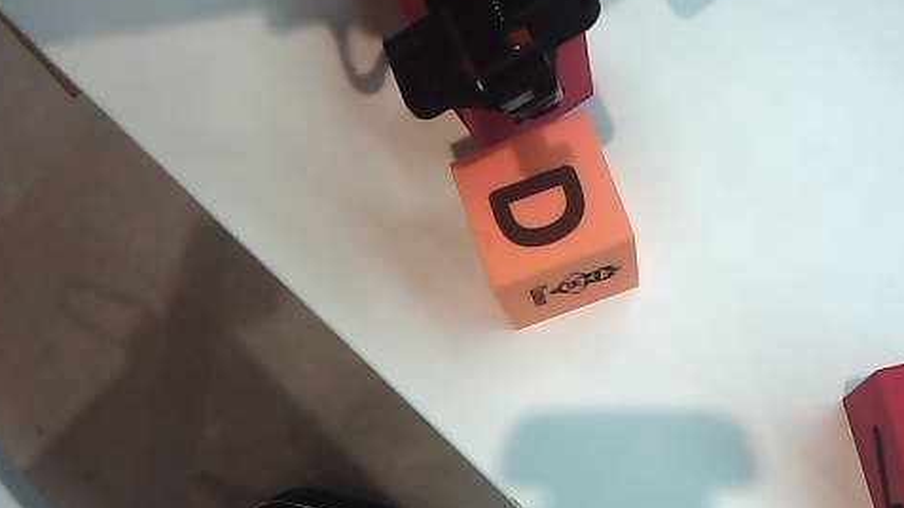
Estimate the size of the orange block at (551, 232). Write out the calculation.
Physical size ≈ 6.6 cm
Opposite edges: (517, 137), (579, 306)
Apparent size = sqrt((579 - 517)^2 + (306 - 137)^2) = 180 px
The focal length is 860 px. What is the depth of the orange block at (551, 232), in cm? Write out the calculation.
Distance = focal length * physical size / apparent size = 860 * 6.6 / 180 = 31.5 cm
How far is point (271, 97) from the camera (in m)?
0.373
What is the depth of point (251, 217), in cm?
36.2
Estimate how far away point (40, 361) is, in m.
1.241
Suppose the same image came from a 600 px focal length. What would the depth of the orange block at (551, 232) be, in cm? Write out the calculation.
Distance = focal length * physical size / apparent size = 600 * 6.6 / 180 = 22.0 cm
